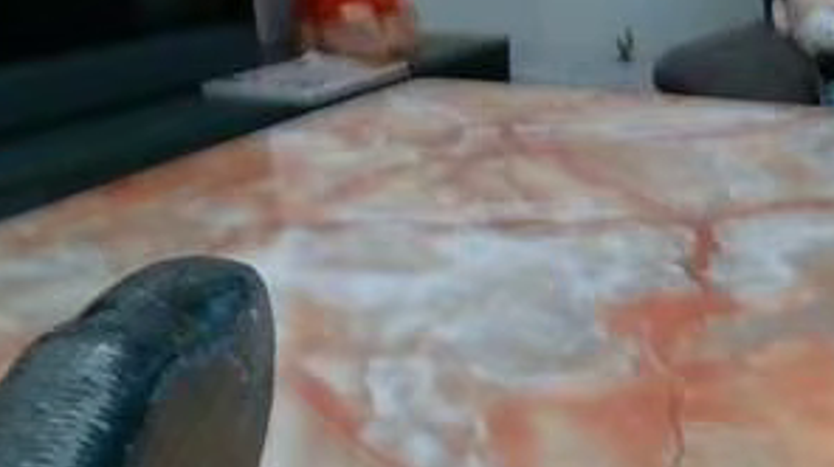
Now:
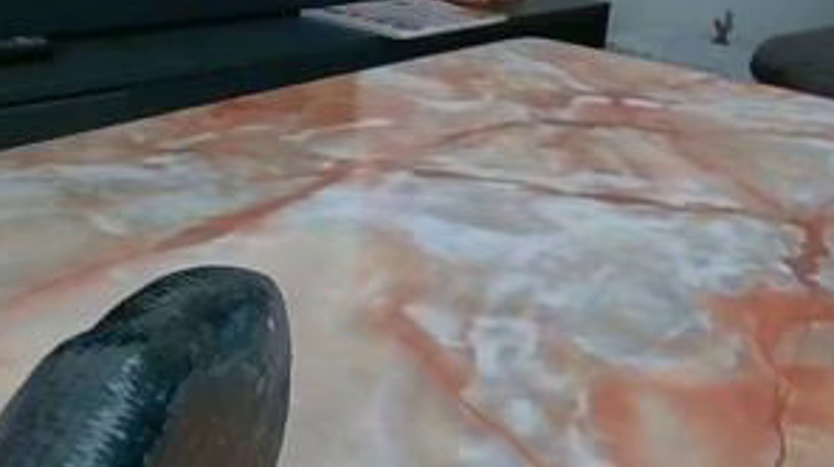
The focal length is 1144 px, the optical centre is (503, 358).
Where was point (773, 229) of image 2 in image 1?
[663, 233]
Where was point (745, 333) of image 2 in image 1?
[639, 338]
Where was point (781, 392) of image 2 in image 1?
[677, 390]
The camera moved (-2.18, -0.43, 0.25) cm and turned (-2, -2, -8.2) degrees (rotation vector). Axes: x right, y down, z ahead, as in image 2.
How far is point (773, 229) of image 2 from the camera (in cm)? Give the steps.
Same point in image 1: (663, 233)
Lens distortion: small
Corrected for the turn = (663, 233) rotated by (2, 2, 8.2) degrees = (724, 219)
Disparity in x = 724 − 773 = -49 px
Pixels from centre = 724 − 503 = 221 px
Depth = (focal length × move right − pixels from centre × move ahead) / disparity = (1144 × (-2.18) − 221 × 0.25) / (-49) = (-2493.92 − 55.25) / (-49) = -2549.17 / (-49) = 52.0 cm
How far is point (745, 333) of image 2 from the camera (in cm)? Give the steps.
Same point in image 1: (639, 338)
Lens distortion: small
Corrected for the turn = (639, 338) rotated by (2, 2, 8.2) degrees = (684, 321)
Disparity in x = 684 − 745 = -61 px
Pixels from centre = 684 − 503 = 181 px
Depth = (focal length × move right − pixels from centre × move ahead) / disparity = (1144 × (-2.18) − 181 × 0.25) / (-61) = (-2493.92 − 45.25) / (-61) = -2539.17 / (-61) = 41.6 cm
